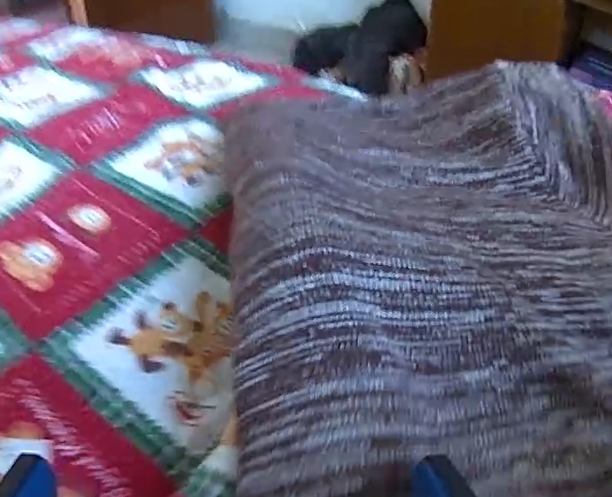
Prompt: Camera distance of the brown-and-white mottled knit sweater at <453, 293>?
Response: around 15.7 cm

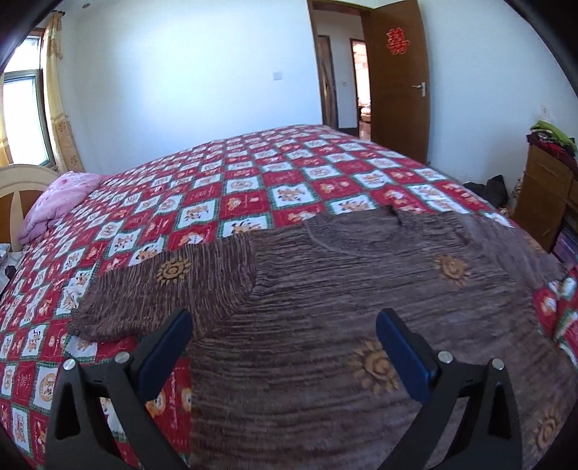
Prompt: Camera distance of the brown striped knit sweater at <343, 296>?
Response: around 22.1 cm

